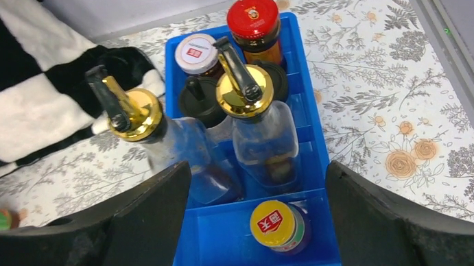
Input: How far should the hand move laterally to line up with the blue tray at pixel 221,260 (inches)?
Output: Should be 2 in left.
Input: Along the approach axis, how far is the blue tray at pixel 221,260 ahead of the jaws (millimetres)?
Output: It's 37 mm.
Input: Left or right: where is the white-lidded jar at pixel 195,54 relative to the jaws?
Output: Looks like left.
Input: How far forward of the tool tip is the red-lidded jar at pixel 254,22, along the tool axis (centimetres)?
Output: 25 cm ahead.
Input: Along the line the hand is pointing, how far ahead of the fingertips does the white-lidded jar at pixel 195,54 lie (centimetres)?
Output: The white-lidded jar at pixel 195,54: 26 cm.
